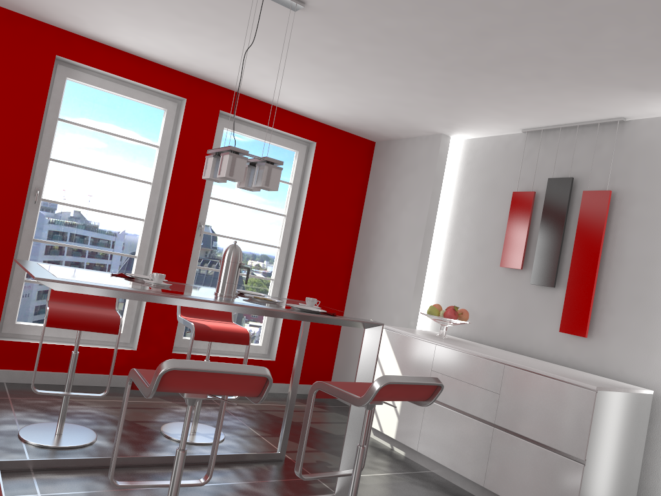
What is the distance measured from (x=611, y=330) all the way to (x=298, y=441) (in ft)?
7.35

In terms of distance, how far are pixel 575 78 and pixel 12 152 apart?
3.78 meters

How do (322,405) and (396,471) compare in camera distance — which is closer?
(396,471)

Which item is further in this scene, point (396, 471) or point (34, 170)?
point (34, 170)

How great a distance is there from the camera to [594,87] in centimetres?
345

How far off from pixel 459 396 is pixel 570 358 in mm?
831

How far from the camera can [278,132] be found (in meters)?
5.32

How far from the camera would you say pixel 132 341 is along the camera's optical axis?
15.6 feet

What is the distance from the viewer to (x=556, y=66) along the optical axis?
3248 millimetres

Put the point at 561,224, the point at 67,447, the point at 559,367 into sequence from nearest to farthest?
the point at 67,447
the point at 559,367
the point at 561,224

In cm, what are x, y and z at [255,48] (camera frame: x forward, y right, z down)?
(385, -51, -134)

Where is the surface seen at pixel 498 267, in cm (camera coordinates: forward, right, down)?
(456, 134, 16)

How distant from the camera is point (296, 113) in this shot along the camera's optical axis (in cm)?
531

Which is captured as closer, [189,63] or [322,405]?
[189,63]

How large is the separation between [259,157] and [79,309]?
1416mm

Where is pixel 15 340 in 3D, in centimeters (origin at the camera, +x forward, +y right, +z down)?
(420, -231, 68)

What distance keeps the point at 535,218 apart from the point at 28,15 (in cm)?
397

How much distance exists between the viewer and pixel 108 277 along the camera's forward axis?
2.71 m

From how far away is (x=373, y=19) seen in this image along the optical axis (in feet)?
10.2

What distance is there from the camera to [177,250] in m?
4.78

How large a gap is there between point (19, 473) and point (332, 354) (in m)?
3.36

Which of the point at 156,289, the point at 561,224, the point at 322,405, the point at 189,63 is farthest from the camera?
the point at 322,405

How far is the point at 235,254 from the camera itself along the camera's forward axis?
2.91m
